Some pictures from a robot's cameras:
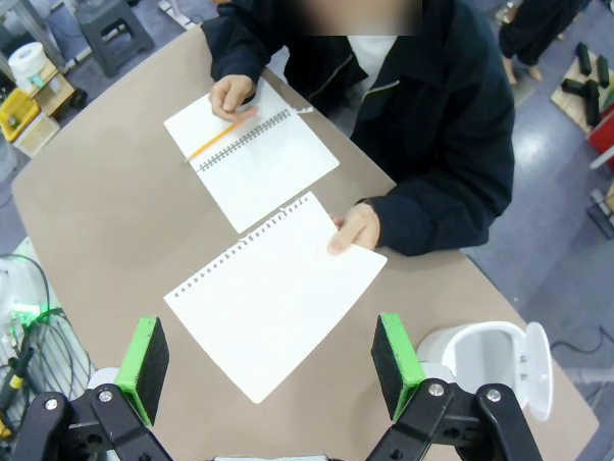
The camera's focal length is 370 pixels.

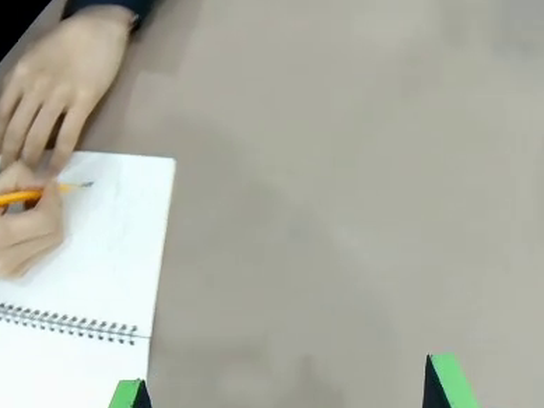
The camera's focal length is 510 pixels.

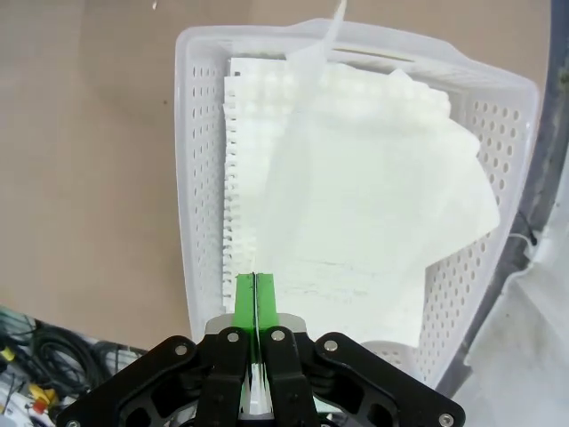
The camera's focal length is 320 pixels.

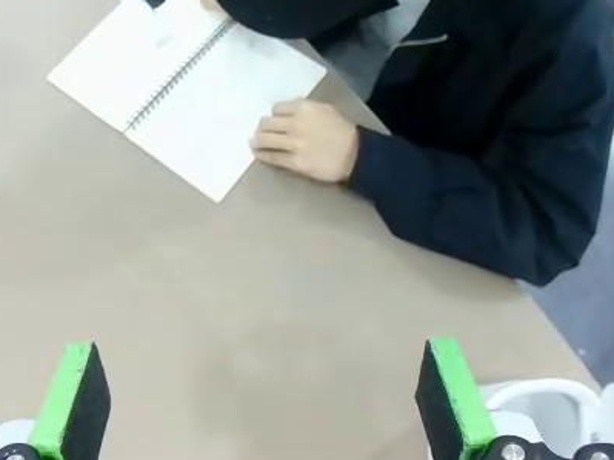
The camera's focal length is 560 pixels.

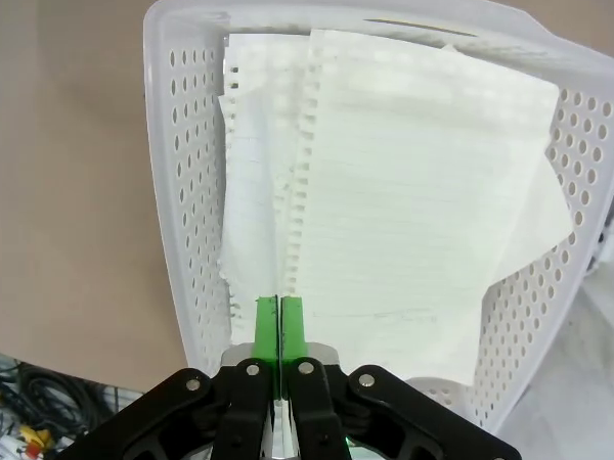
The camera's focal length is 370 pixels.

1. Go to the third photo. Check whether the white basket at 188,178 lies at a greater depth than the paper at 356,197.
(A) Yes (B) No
(B)
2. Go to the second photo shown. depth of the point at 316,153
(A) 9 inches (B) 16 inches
(B)
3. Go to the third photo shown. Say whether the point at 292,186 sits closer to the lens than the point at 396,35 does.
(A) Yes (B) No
(B)
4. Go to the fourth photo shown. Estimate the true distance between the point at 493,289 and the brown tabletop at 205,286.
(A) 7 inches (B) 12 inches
(B)
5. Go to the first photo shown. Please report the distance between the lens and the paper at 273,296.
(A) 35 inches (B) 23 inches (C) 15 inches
(B)
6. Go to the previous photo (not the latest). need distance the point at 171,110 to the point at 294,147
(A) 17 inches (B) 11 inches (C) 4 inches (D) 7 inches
(D)
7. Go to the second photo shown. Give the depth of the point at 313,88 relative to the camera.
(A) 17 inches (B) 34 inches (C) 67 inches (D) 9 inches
(A)
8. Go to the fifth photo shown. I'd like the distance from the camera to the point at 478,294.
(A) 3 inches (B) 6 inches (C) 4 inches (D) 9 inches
(D)
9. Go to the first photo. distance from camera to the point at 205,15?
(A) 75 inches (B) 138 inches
(A)
